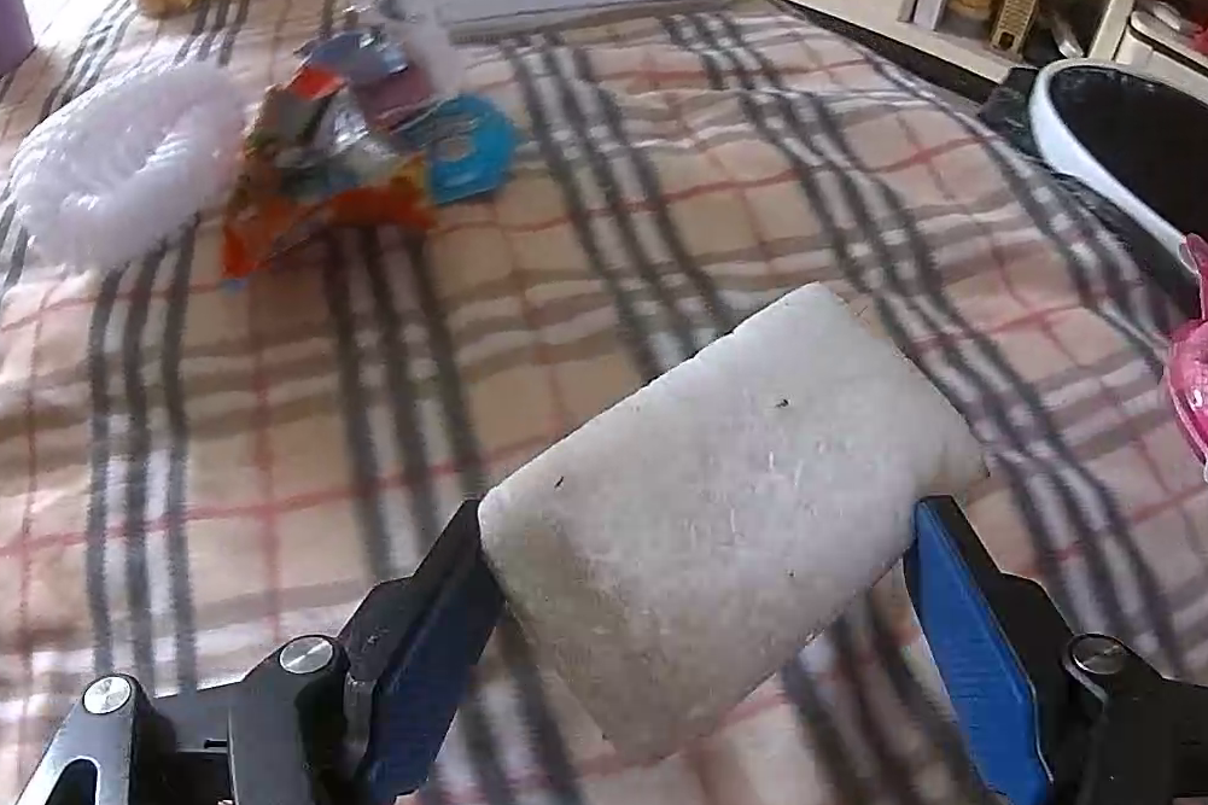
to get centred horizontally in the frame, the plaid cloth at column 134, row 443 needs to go right.
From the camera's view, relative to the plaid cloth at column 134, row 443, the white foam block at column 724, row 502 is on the right.
